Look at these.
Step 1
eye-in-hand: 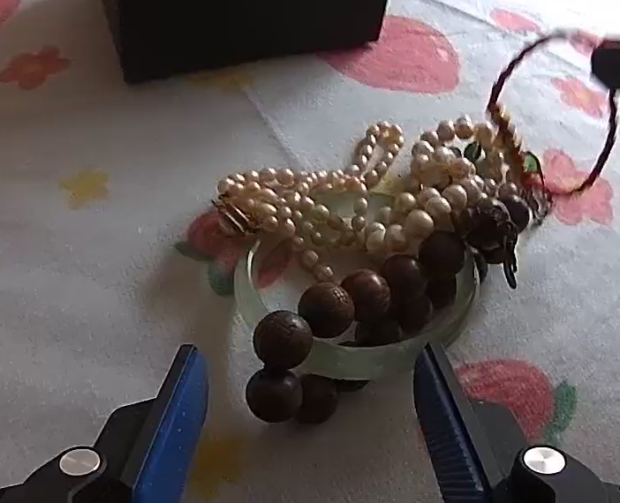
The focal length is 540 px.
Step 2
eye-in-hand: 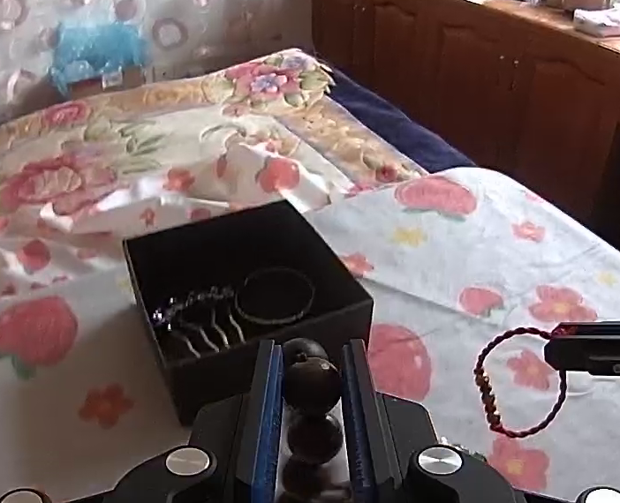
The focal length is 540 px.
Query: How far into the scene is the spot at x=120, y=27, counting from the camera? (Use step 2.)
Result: about 188.8cm
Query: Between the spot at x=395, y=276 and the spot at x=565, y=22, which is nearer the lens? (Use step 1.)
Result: the spot at x=395, y=276
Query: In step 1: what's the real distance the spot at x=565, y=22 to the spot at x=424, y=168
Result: about 23.7cm
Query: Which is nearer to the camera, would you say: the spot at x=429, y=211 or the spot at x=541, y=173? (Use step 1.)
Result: the spot at x=429, y=211
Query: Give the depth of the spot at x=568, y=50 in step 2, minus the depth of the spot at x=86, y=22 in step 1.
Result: 105.6cm
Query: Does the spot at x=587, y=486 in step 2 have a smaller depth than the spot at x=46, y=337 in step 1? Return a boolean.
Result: false
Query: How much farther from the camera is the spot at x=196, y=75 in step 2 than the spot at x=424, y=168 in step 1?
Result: 197.0cm
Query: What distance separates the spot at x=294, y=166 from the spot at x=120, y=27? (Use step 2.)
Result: about 141.1cm
